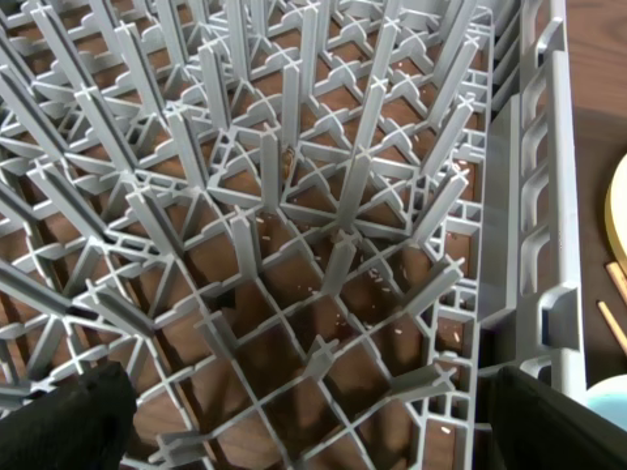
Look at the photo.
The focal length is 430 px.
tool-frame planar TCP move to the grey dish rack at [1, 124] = left by 242 mm and up by 6 mm
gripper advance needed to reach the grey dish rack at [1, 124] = 263 mm
